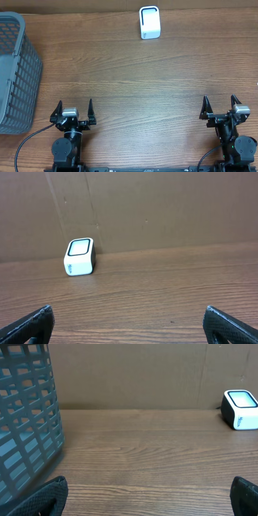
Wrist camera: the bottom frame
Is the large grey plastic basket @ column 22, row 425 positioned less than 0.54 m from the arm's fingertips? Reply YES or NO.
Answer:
YES
